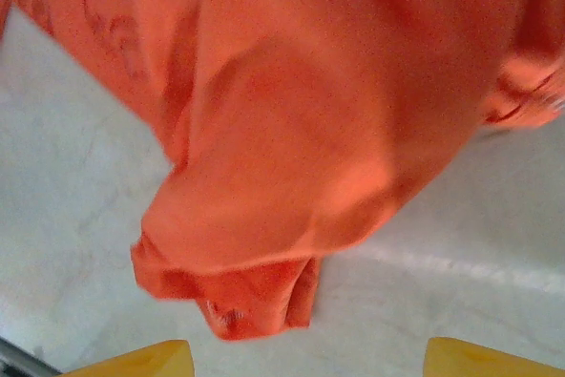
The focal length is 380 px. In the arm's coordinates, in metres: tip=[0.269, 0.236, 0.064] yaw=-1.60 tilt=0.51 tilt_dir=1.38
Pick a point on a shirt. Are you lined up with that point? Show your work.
Shirt: at (240, 292)
Going straight down, the gripper lands at: (378, 265)
Error right in the image ≈ -0.055 m
Error up in the image ≈ -0.022 m
Image right, in the arm's axes = (cos(yaw), sin(yaw)) = (cos(-1.60), sin(-1.60)) = (-0.029, -1.000)
Image up, in the arm's axes = (-sin(yaw), cos(yaw)) = (1.000, -0.029)
Move = error right × image right + error up × image up = -0.055 × (-0.029, -1.000) + (-0.022) × (1.000, -0.029) = (-0.020, 0.056) m
Target = tip + move = (0.269, 0.236) + (-0.020, 0.056) = (0.249, 0.292) m
Distance to move = √((-0.020)² + 0.056²) = 0.059 m
Lined up (within 0.02 m)? 0.059 ≥ 0.02, so no
